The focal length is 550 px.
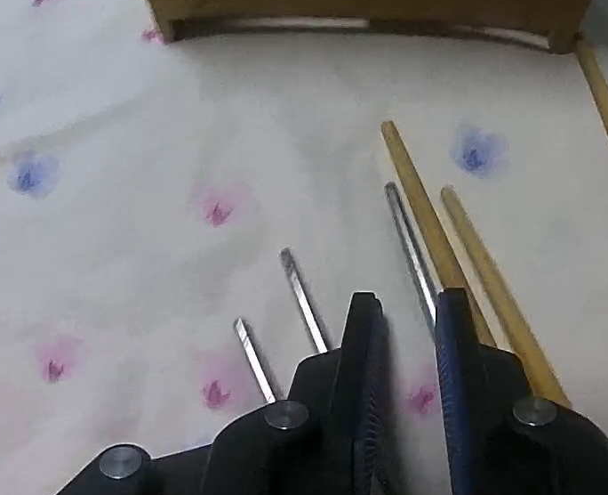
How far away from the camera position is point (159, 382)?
0.417 ft

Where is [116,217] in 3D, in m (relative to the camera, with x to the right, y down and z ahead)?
(-0.052, -0.007, 0.144)

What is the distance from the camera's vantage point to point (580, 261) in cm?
12.9

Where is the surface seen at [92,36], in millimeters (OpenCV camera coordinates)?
(-76, -70, 171)

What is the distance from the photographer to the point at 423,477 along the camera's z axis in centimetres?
11.4

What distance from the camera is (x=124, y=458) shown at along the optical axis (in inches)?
3.09

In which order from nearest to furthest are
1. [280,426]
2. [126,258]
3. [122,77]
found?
[280,426] → [126,258] → [122,77]

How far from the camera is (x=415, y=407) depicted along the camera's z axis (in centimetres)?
12.0

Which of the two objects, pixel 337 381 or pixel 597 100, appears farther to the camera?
pixel 597 100

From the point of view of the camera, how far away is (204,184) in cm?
14.6

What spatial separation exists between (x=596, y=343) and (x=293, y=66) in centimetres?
11.6

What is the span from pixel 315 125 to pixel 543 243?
0.070 meters

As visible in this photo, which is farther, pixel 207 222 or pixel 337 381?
pixel 207 222

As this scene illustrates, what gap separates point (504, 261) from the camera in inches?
5.12

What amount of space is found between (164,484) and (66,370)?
0.065 m

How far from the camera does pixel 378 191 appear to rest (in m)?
0.139

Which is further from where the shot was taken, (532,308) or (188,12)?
(188,12)

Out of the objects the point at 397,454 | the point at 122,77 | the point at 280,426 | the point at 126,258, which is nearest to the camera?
the point at 280,426

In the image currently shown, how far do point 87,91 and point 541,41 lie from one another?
0.149 meters

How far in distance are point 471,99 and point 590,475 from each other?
114mm

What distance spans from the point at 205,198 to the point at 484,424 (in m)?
0.092

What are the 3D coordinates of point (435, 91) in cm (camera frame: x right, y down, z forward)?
(3.7, -4.5, 15.0)

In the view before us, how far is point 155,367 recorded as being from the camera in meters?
0.129
